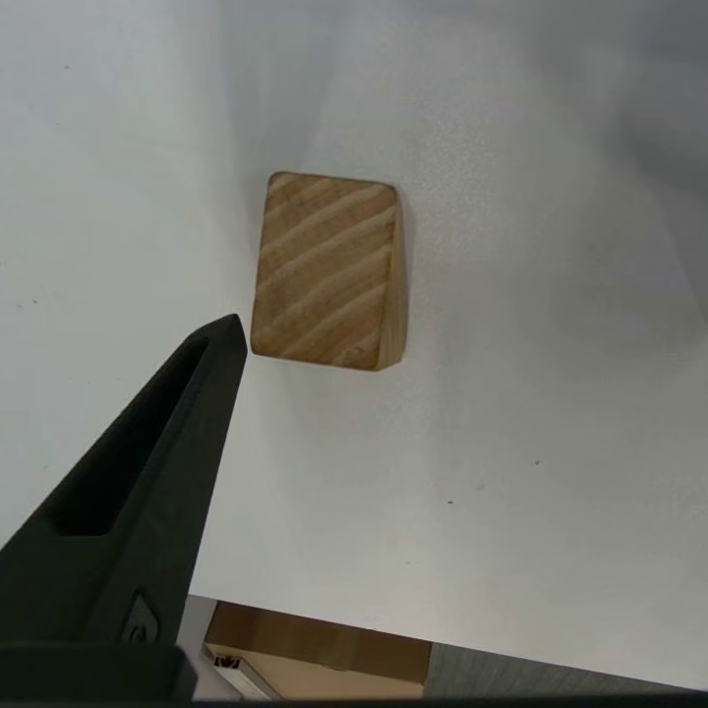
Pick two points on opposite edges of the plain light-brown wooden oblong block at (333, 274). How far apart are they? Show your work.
Physical size ≈ 3.5 cm
Edge pixels: (324, 364), (343, 178)
Size in pixels = √((343 − 324)² + (364 − 178)²) = 187 px
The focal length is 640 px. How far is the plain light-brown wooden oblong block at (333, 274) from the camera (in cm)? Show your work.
Distance = focal length × physical size / size in pixels = 640 × 3.5 / 187 = 12.0 cm
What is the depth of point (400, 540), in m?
0.23
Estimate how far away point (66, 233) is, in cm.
14.2
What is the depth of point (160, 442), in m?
0.09
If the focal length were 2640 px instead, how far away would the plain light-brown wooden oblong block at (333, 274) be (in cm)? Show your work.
Distance = focal length × physical size / size in pixels = 2640 × 3.5 / 187 = 49.4 cm
